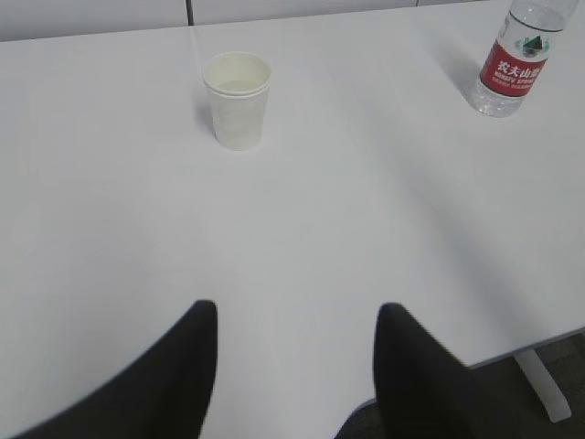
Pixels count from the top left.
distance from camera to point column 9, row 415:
305 millimetres
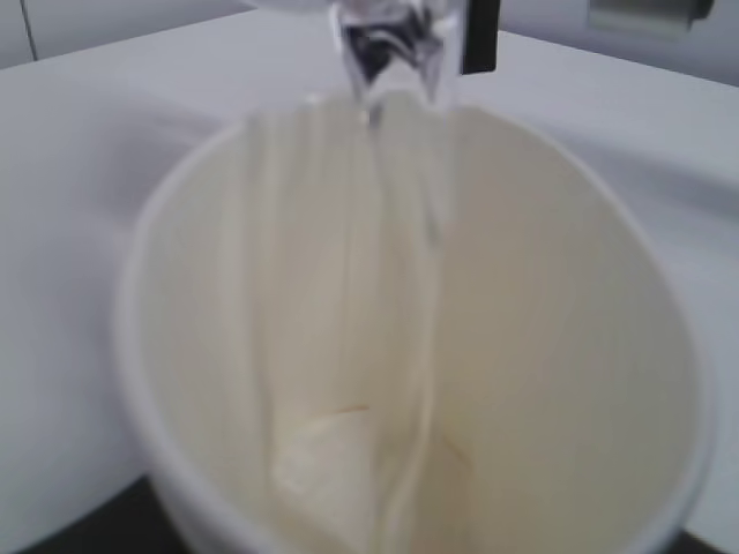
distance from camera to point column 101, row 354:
179 millimetres
